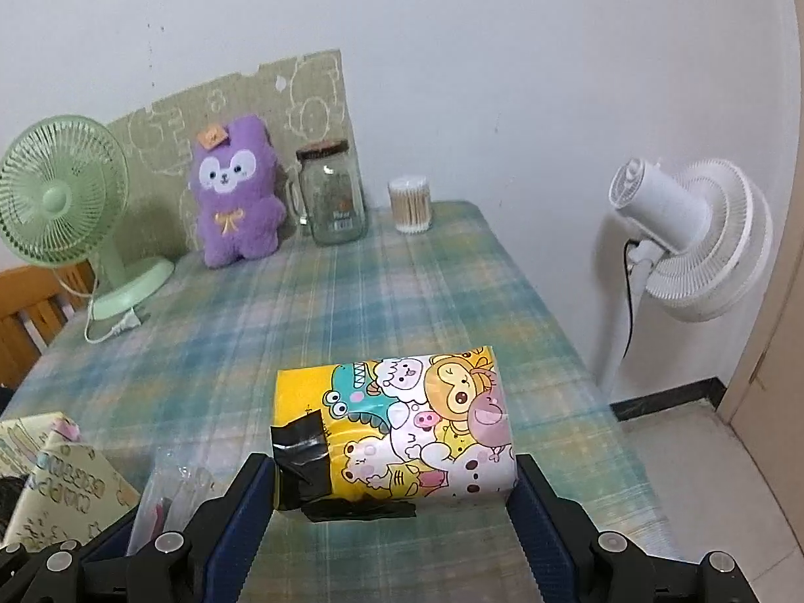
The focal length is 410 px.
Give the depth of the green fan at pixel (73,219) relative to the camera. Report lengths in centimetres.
Roughly 39.2 cm from the viewpoint.
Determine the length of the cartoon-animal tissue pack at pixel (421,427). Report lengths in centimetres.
close to 7.1 cm
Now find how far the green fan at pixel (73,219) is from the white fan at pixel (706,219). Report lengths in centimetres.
That's roughly 90.4 cm.
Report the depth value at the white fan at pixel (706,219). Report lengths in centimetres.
It's 45.3 cm away.
